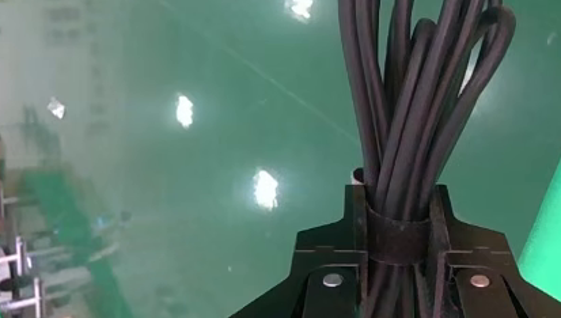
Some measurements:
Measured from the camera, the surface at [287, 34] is 27.2 in away.
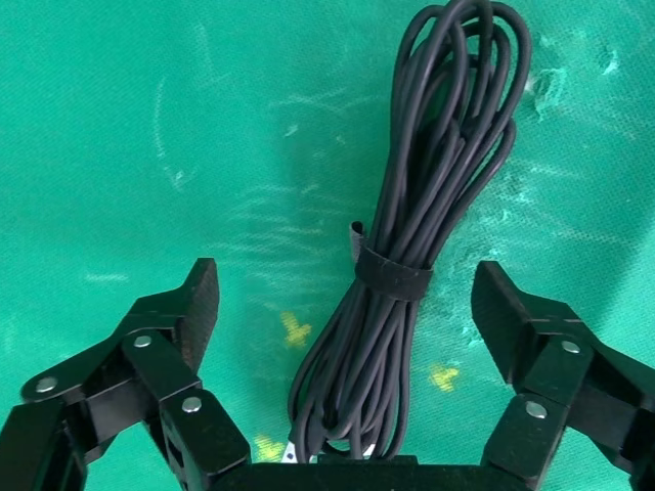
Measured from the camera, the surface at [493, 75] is 5.6 in away.
